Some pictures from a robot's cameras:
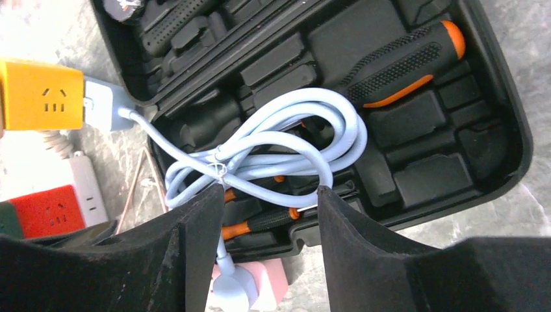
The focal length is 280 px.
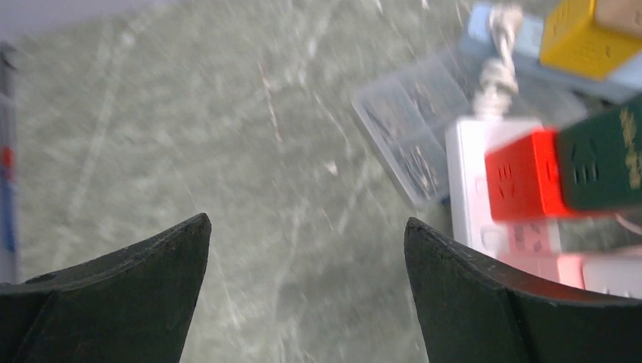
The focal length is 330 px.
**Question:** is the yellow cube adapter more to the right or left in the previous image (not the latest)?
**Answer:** Left.

